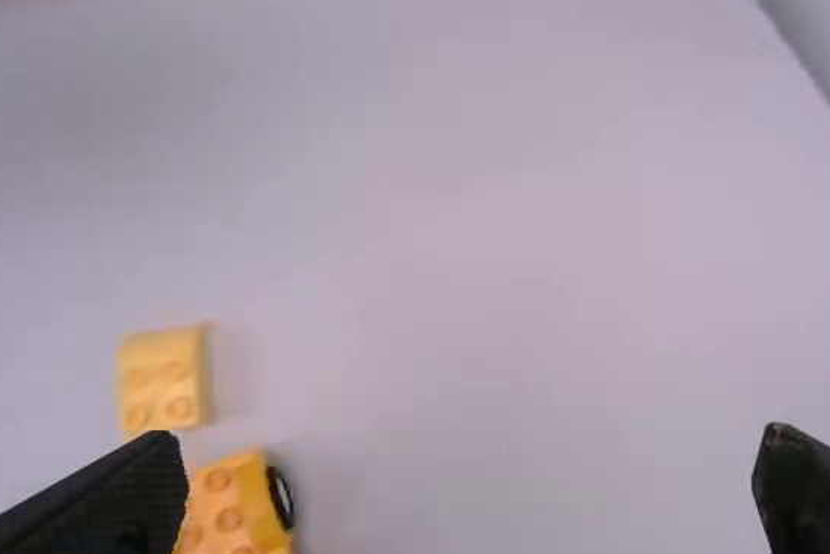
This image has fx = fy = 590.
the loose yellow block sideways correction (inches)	left: 5.1
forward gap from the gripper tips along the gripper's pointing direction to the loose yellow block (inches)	5.1
